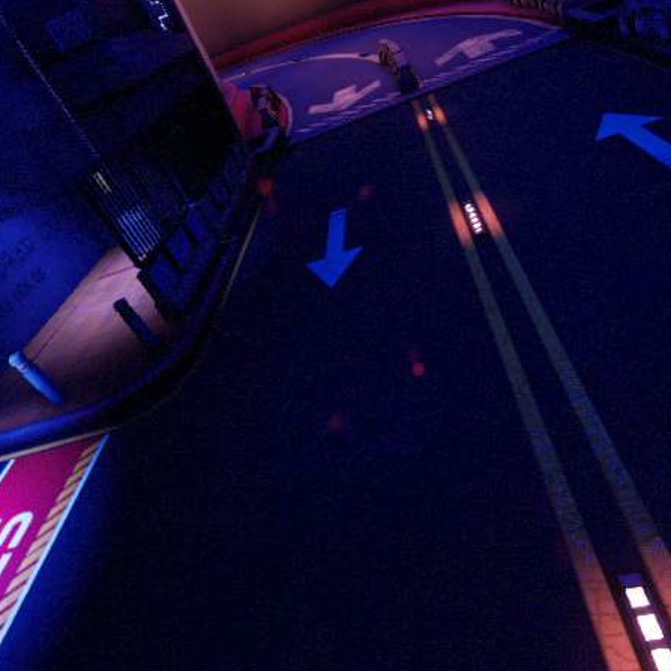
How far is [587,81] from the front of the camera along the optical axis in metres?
10.2

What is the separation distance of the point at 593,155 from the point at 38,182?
12455 millimetres

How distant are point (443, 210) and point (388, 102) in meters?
8.28

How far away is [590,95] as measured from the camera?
31.6ft

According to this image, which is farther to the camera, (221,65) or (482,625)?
(221,65)

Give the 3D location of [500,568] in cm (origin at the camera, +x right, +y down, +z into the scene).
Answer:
(130, 180, 391)

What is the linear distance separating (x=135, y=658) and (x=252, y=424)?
8.19 feet

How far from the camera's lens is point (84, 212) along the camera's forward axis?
1300 centimetres

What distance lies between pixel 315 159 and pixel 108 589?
443 inches

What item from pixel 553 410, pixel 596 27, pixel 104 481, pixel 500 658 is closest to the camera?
pixel 500 658

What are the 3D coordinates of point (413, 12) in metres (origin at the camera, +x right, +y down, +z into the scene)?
(4.79, -19.84, 27.55)

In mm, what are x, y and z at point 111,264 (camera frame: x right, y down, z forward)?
(-5773, -1882, 12538)

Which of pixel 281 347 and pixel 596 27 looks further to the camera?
pixel 596 27

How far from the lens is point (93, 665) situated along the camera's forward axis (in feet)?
15.5

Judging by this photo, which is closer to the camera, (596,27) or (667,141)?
(667,141)

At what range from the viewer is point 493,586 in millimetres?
3841

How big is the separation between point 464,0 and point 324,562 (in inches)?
1130

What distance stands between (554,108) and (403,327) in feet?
22.9

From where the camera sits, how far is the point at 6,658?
17.0ft

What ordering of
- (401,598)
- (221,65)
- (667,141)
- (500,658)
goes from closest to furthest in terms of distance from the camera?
1. (500,658)
2. (401,598)
3. (667,141)
4. (221,65)

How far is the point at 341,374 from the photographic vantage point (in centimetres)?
628

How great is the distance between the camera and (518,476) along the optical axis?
14.3 feet

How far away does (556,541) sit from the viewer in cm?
388
